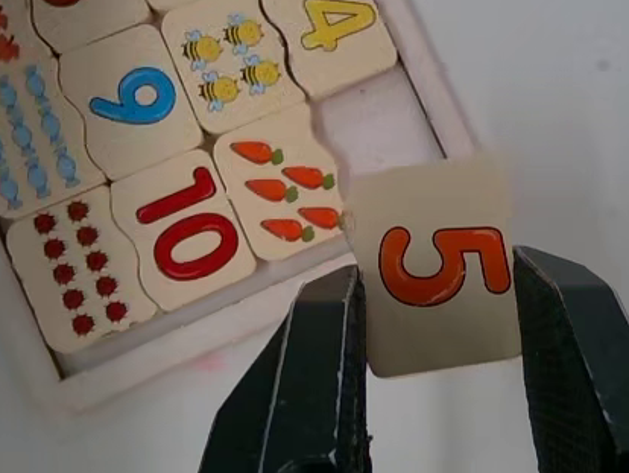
What's the straight distance from the surface at 512,301 over to the surface at 172,393?
A) 98 mm B) 52 mm C) 355 mm D) 187 mm
A
What's the range from the camera to the surface at 61,382?
A) 541 mm B) 290 mm C) 156 mm
C
I'm trying to tell which is farther from the camera, the surface at 114,329 or the surface at 512,301.
A) the surface at 114,329 B) the surface at 512,301
A
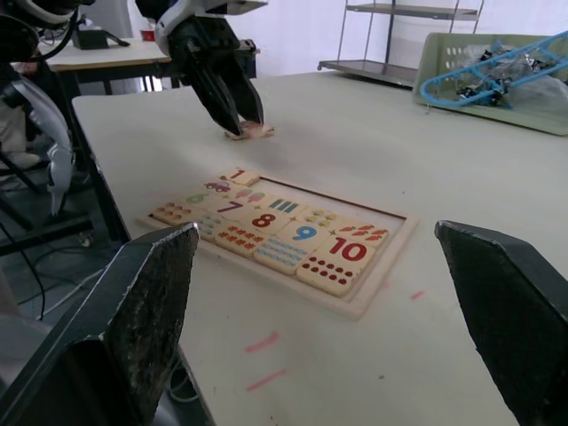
What's the straight distance from the surface at 245,237 over to the surface at 204,161?
A) 172 mm B) 121 mm C) 60 mm D) 85 mm
A
What's the range from the camera to the surface at 545,39?
A) 599 mm B) 326 mm C) 177 mm
A
I'm trying to tell which is farther from the camera, the surface at 473,335 or the surface at 295,244.
A) the surface at 295,244 B) the surface at 473,335
A
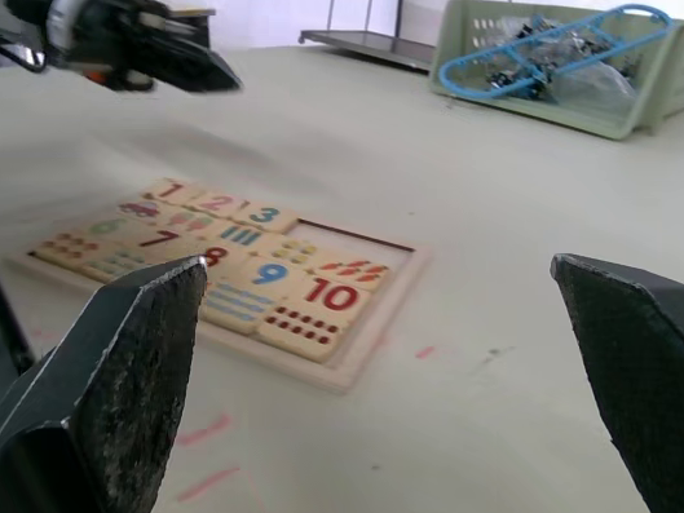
What's the straight distance from the surface at 66,43 over to the surface at 57,31?
9 mm.
What's the range from the camera to the surface at 138,87?
A) 346 mm B) 756 mm
A
I'm trying to tell which is farther from the camera, the surface at 57,31 or the surface at 314,315.
A) the surface at 57,31 B) the surface at 314,315
A
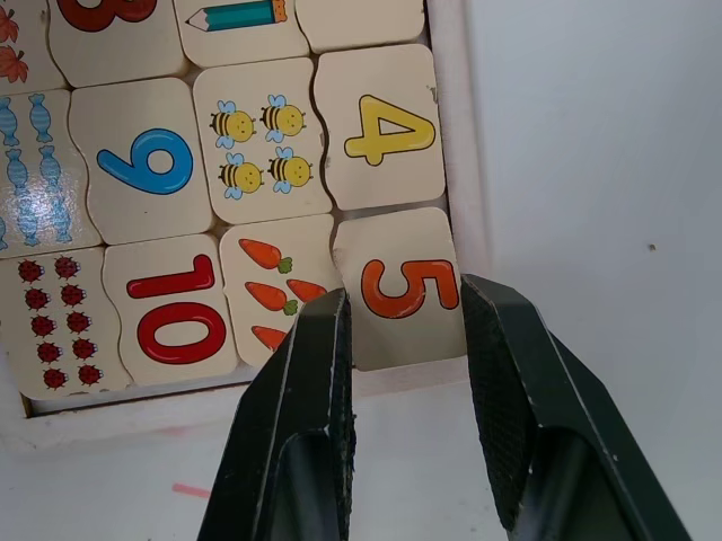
What's the straight distance from the surface at 55,423 over to the surface at 130,326?
A) 94 mm B) 36 mm C) 153 mm D) 58 mm
B
What's the range from the camera to the surface at 139,330?
A) 215 mm B) 108 mm
B
I'm trying to tell which is farther from the camera, the surface at 220,47 or the surface at 147,460.
A) the surface at 220,47 B) the surface at 147,460
B
